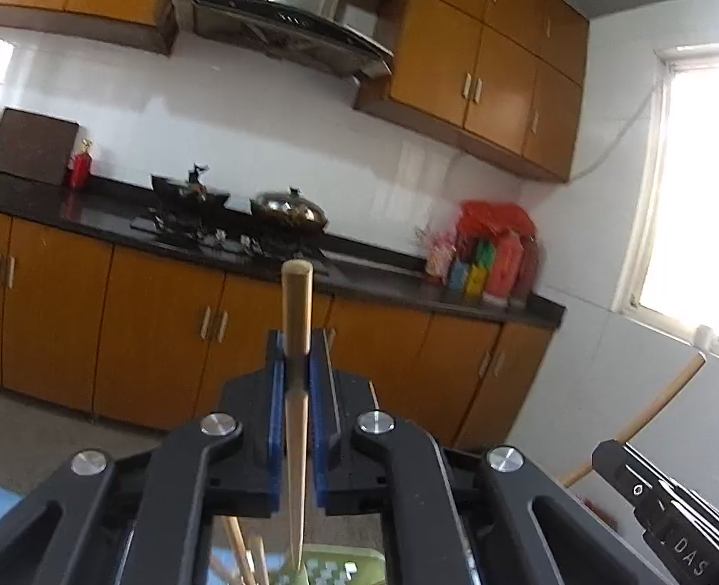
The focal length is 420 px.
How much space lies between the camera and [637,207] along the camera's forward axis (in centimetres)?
156.0

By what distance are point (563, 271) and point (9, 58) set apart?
2.894 metres

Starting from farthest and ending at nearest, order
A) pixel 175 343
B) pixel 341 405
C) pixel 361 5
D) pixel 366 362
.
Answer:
1. pixel 361 5
2. pixel 366 362
3. pixel 175 343
4. pixel 341 405

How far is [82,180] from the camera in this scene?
56.79 inches

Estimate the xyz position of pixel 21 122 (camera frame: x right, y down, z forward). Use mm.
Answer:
(-1456, -708, 1268)

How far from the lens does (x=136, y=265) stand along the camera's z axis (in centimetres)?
118.6

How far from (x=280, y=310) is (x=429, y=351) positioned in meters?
0.635

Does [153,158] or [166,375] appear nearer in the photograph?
[166,375]

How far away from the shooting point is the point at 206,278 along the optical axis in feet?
4.196

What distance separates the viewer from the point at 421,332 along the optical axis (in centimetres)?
162.2

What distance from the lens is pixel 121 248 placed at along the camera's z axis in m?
1.152

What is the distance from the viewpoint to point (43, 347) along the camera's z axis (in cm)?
114.3

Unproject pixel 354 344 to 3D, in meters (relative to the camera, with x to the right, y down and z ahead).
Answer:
(-0.016, 0.190, 1.535)

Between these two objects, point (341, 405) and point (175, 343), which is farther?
point (175, 343)

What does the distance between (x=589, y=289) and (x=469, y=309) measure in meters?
0.639

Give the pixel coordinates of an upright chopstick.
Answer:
(298, 409)

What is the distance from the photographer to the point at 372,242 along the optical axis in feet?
6.758

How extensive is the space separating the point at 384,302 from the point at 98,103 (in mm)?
1484
